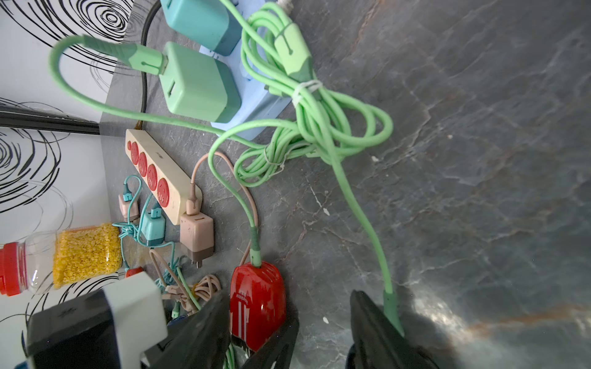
Measured from the gripper's fingertips, the closer of the teal USB charger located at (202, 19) and the beige power strip located at (167, 181) is the teal USB charger.
Taking the light blue power strip located at (263, 105) as reference, the beige power strip located at (167, 181) appears on the left side in the photo.
Distance to the camera of the light blue power strip located at (263, 105), compared with the beige power strip located at (167, 181): closer.
Sliding the teal USB charger over to the light blue power strip located at (263, 105) would move it in the image in this vertical direction: down.
